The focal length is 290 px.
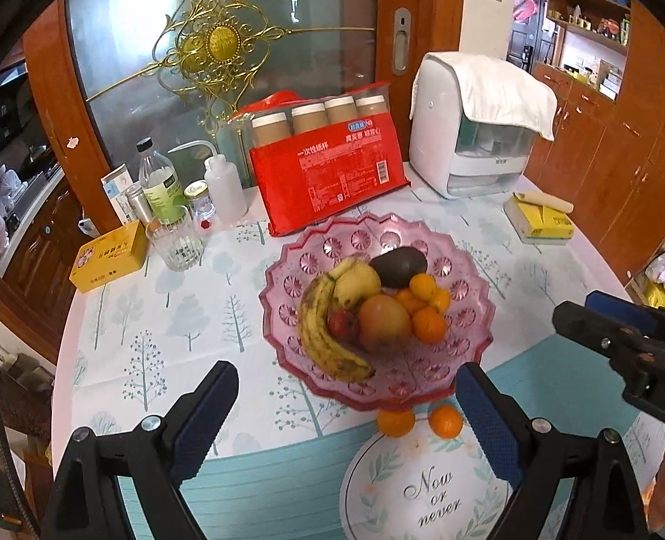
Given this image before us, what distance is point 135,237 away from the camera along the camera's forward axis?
1.482 ft

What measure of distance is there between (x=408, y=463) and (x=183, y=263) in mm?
443

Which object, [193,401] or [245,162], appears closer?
[193,401]

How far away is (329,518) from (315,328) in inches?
8.44

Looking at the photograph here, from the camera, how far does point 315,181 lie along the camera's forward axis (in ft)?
1.441

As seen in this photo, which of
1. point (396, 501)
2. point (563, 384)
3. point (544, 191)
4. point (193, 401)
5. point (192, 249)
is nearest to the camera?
point (193, 401)

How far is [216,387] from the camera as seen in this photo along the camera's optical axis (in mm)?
90

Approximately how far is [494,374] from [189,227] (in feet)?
1.645

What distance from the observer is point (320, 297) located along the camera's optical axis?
311 millimetres

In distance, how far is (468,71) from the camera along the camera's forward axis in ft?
1.103

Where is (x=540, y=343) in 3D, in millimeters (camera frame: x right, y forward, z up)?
(308, 330, -104)

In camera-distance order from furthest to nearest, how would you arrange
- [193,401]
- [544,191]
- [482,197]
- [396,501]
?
1. [544,191]
2. [482,197]
3. [396,501]
4. [193,401]

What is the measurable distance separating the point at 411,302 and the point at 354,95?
1.214ft

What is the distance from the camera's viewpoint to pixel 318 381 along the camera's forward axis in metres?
0.260

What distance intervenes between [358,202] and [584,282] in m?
0.477

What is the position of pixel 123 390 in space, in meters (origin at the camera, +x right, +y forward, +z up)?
(-0.307, 0.304, -0.168)

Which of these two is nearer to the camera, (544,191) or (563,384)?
(563,384)

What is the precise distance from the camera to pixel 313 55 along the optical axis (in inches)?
17.79

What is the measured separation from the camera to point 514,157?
46.8 cm

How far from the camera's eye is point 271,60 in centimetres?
43.1

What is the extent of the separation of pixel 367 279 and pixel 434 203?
0.956 ft

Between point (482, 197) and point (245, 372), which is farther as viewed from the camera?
point (482, 197)

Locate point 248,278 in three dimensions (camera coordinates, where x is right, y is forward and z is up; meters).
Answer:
(-0.130, 0.428, -0.012)
